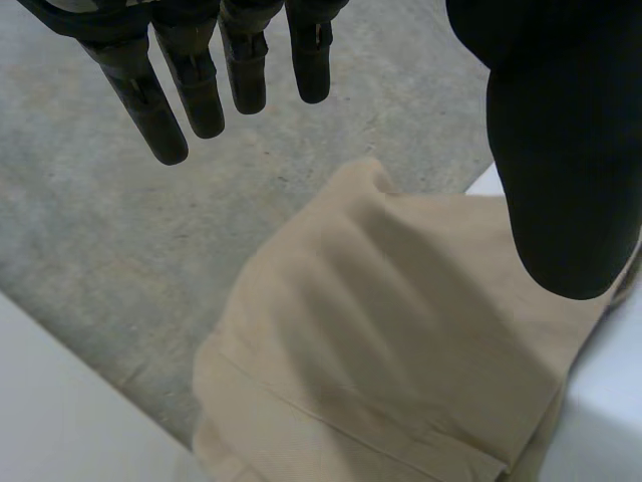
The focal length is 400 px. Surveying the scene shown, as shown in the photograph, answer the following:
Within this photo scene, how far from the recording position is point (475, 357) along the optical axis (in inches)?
6.46

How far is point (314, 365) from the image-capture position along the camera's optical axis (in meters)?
0.197

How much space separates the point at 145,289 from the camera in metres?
0.432

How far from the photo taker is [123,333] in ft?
1.408

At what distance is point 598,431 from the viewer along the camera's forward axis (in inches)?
5.39

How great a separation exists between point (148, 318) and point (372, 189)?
32.0 centimetres

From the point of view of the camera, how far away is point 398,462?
150 millimetres

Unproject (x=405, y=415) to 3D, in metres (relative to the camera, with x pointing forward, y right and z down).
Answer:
(0.163, 0.035, 0.071)

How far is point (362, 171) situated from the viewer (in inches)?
10.45

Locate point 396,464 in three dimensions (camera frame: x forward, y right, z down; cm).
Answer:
(15.0, 2.9, 8.4)

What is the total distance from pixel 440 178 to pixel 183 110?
1.017ft

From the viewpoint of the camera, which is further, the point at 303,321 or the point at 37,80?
the point at 37,80

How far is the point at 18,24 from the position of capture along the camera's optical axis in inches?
16.03

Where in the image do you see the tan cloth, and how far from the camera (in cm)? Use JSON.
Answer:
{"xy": [401, 340], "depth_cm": 18.0}

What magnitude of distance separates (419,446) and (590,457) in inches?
2.23

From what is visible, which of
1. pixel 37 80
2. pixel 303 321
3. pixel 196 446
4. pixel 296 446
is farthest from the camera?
pixel 37 80

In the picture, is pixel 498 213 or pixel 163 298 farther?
pixel 163 298

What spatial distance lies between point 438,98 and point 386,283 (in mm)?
367
